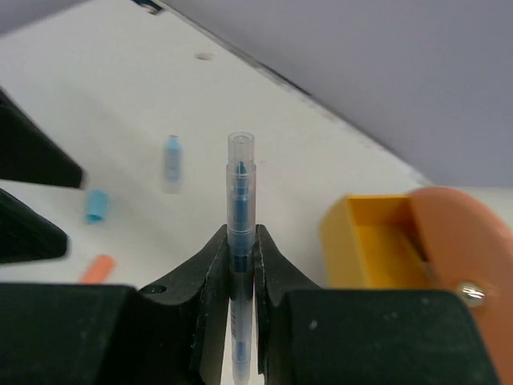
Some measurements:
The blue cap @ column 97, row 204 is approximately 2.5 centimetres in width.
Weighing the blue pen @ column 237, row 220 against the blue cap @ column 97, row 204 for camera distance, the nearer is the blue pen.
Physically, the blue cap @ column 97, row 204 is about 4.6 centimetres in length.
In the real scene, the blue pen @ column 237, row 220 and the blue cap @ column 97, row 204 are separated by 37.3 centimetres, point to point.
